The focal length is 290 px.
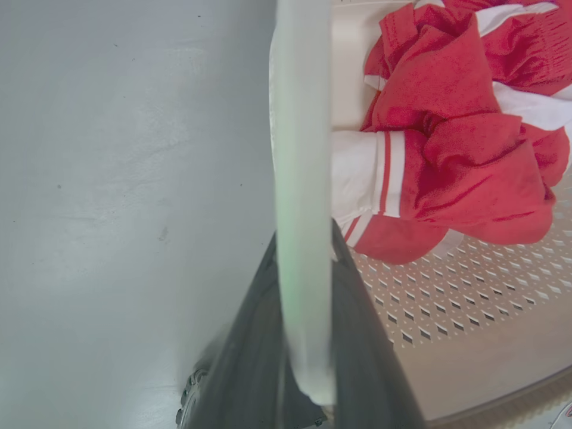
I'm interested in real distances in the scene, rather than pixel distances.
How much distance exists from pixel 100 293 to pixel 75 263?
5.0 centimetres

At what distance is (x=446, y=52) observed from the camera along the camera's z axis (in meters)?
0.186

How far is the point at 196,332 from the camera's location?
43.3 cm

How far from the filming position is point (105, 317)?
0.399 meters

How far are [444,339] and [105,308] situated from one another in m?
0.394

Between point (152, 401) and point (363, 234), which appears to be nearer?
point (363, 234)

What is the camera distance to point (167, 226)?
35.3cm

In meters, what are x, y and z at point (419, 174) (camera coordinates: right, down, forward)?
(0.098, -0.029, 0.204)

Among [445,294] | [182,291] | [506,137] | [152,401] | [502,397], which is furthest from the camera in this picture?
[152,401]

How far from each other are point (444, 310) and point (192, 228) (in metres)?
0.279

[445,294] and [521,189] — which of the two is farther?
[445,294]

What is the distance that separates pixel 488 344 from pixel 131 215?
14.10 inches

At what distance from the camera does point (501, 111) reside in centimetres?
18.5

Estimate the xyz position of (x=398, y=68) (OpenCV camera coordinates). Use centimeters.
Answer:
(8.3, -10.9, 20.5)

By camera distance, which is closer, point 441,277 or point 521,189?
point 521,189

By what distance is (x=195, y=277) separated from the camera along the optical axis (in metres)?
0.393

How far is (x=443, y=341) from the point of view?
0.199 metres

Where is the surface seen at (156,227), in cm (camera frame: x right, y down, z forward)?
(-14.9, 1.5, 35.2)

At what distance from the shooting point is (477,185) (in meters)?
0.180

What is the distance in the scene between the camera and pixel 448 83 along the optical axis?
0.188 metres

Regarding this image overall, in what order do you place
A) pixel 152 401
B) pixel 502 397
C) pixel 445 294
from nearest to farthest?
pixel 502 397 < pixel 445 294 < pixel 152 401

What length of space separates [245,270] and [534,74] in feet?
1.205

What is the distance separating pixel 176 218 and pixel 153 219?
0.024 m
